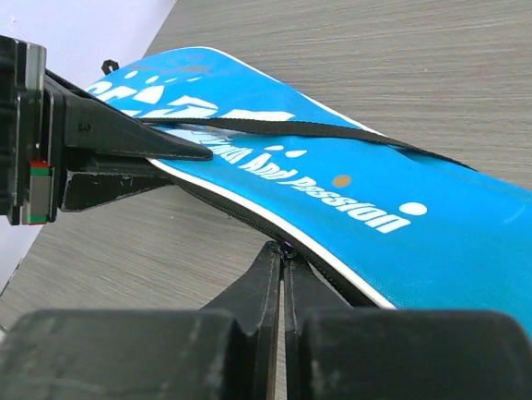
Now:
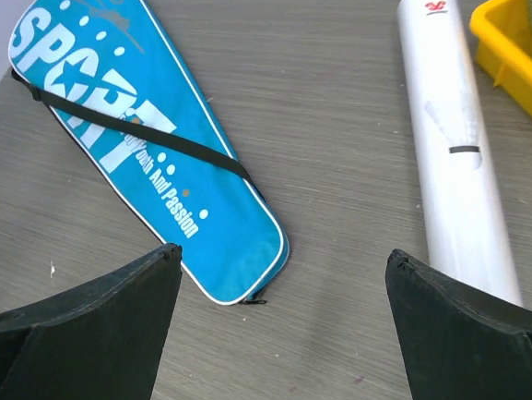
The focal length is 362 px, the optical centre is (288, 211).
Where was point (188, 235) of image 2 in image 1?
hidden
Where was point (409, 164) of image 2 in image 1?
out of view
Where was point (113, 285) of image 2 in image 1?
on the gripper
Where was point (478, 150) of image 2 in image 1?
out of view
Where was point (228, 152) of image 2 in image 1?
hidden
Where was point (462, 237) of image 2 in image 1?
out of view
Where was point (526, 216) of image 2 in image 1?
out of view
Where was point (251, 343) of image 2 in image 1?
out of view
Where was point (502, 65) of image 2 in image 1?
out of view
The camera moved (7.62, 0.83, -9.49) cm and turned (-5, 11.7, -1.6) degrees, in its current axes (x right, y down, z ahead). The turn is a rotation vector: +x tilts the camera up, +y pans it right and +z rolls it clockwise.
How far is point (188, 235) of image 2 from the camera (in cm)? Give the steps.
Same point in image 1: hidden, so can't triangulate
Depth by eye ~ 39.1 cm
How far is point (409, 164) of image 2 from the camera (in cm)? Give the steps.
Same point in image 1: out of view, so can't triangulate
Depth by eye ~ 38.4 cm
